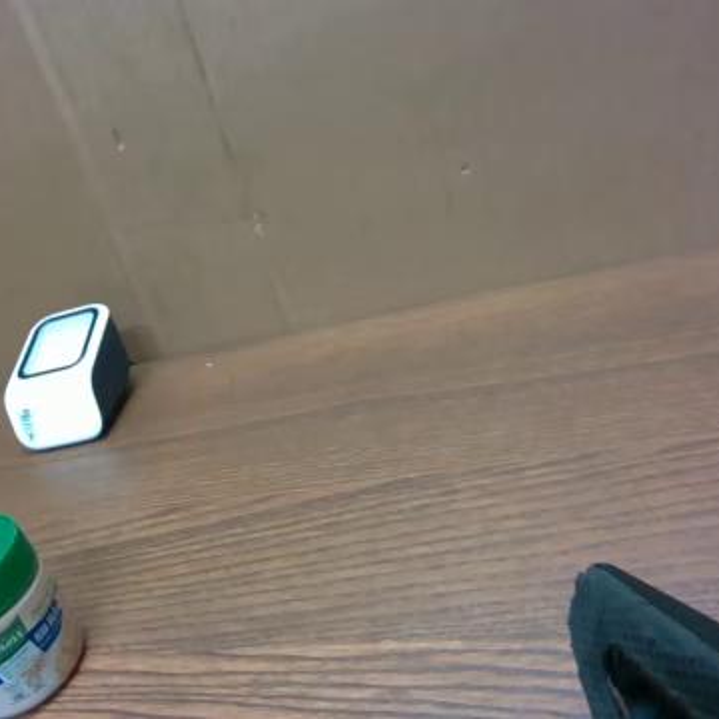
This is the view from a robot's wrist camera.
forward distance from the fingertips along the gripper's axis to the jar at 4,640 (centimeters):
15
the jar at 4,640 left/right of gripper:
left
